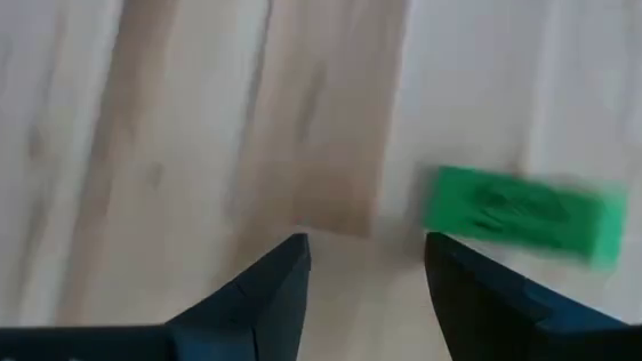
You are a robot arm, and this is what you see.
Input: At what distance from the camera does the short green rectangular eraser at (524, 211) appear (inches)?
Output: About 4.3 in
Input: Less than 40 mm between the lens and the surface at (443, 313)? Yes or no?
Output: No
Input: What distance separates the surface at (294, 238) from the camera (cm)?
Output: About 10.1 cm
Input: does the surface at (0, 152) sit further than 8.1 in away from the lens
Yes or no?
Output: No
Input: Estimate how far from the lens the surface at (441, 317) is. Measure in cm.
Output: About 9.2 cm
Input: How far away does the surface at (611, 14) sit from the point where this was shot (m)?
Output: About 0.115 m
